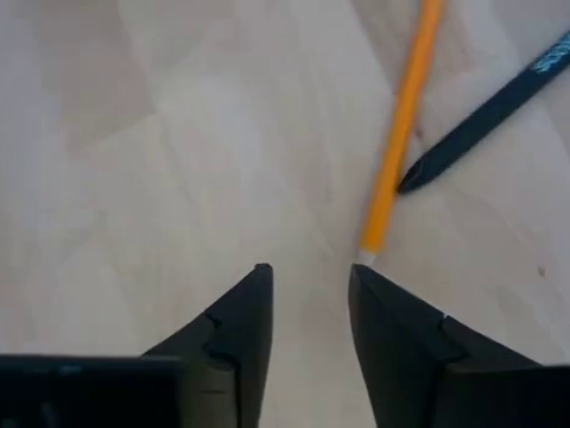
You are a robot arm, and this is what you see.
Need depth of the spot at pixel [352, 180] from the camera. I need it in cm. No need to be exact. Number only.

16

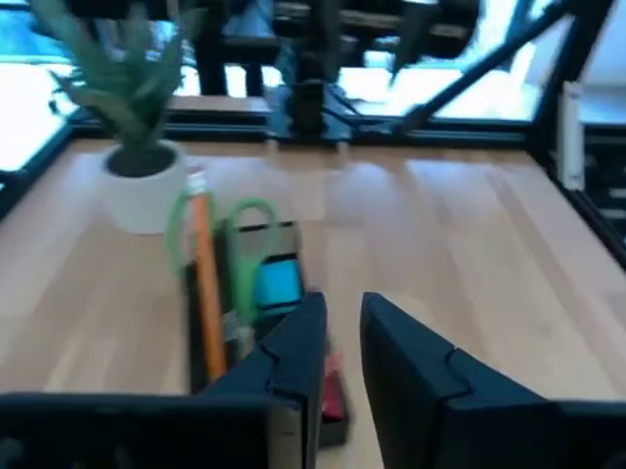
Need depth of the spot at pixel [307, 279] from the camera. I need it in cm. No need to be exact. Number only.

44

